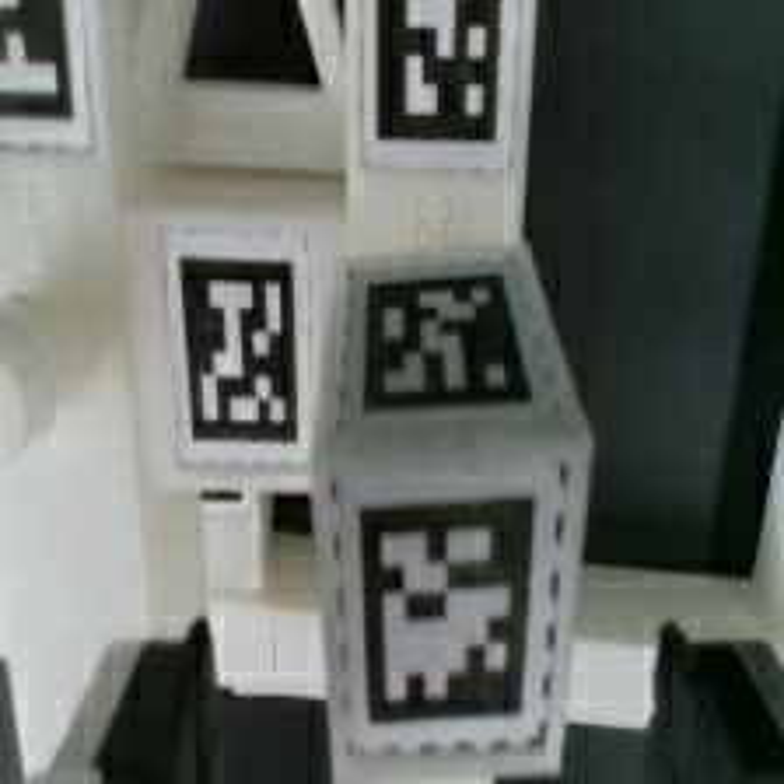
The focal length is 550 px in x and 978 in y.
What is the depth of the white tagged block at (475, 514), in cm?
6.4
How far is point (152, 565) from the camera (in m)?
0.11
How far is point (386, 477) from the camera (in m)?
0.06
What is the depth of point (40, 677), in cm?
11.5
